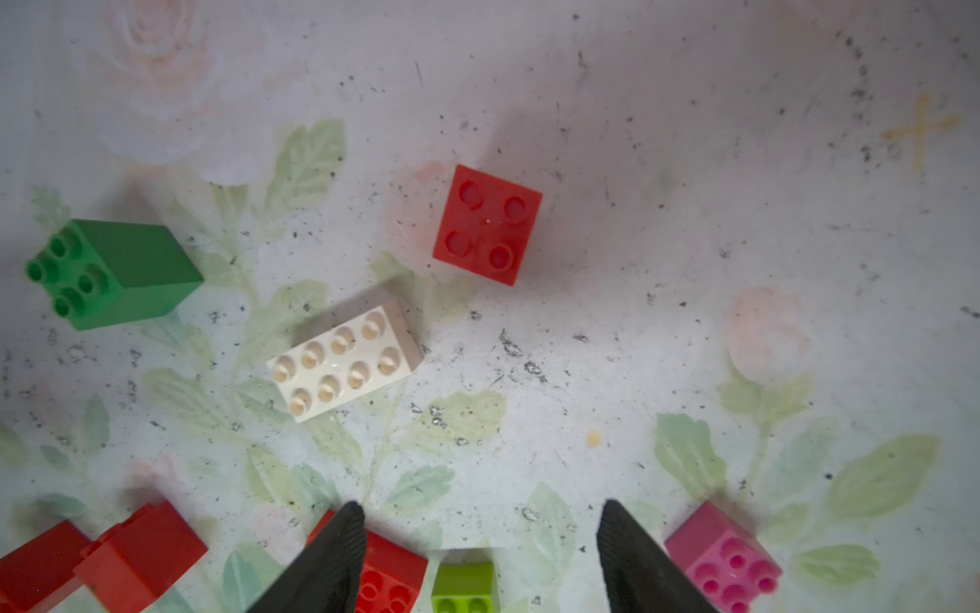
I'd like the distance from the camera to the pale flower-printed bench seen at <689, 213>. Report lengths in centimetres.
14.8 centimeters or so.
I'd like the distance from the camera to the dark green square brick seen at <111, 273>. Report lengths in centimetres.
14.3 centimeters or so.
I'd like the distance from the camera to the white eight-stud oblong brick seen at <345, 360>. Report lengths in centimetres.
15.6 centimeters or so.
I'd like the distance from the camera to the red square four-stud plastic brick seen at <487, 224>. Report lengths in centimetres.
12.0 centimeters or so.
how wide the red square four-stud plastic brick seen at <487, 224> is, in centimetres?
Looks like 3.1 centimeters.
